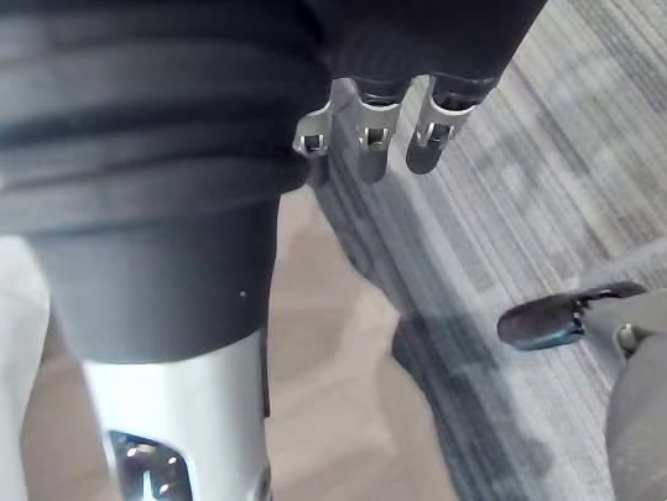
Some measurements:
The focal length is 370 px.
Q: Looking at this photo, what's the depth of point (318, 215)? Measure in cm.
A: 45.1 cm.
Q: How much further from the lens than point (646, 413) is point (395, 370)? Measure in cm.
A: 23.0 cm.
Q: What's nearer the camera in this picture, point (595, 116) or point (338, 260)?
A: Point (338, 260).
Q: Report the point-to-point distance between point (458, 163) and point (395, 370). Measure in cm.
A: 39.0 cm.
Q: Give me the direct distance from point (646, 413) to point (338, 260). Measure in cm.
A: 29.5 cm.
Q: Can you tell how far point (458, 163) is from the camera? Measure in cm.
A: 63.6 cm.
